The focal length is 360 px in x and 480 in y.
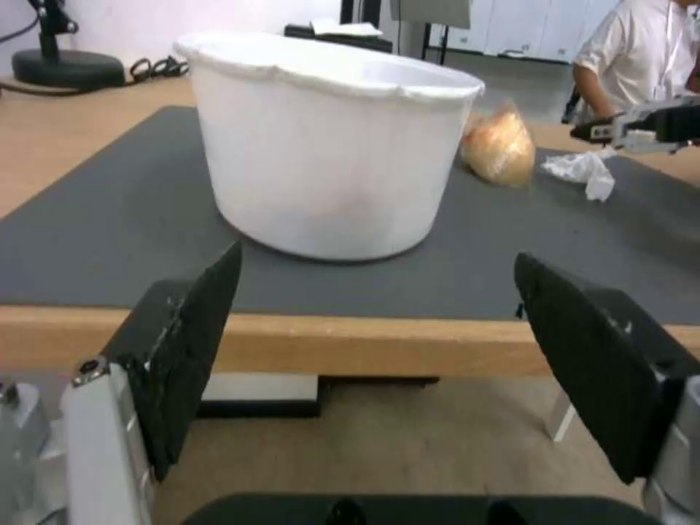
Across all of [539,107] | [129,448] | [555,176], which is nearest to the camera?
[129,448]

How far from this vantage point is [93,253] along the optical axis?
0.22 m

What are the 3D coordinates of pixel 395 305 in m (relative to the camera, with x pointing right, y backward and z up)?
(0.029, -0.222, -0.019)

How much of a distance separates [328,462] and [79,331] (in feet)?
3.04

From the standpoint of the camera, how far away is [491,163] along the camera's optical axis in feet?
1.31

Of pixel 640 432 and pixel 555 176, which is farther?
pixel 555 176

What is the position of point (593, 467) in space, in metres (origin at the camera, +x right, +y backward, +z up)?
(0.762, -1.101, -0.476)

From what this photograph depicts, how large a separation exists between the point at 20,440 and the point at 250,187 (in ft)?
0.55

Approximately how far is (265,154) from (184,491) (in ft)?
3.08

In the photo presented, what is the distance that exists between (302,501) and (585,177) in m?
0.51

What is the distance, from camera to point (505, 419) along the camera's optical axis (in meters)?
1.20

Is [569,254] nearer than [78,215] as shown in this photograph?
No

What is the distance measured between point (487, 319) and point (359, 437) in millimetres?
941

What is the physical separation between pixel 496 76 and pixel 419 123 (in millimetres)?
3269

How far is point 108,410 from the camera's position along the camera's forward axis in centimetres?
6.8

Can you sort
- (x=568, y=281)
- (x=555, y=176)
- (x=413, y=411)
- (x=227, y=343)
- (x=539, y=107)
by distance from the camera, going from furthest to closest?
(x=539, y=107) > (x=413, y=411) > (x=555, y=176) > (x=227, y=343) > (x=568, y=281)

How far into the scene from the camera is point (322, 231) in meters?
0.23

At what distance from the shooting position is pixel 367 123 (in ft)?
0.63

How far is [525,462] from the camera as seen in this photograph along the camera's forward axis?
42.68 inches

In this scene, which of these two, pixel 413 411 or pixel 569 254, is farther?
pixel 413 411

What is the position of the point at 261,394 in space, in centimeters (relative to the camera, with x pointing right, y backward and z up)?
(-26.9, -108.5, -29.8)

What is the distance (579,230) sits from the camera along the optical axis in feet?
1.14

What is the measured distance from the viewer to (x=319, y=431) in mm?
1088
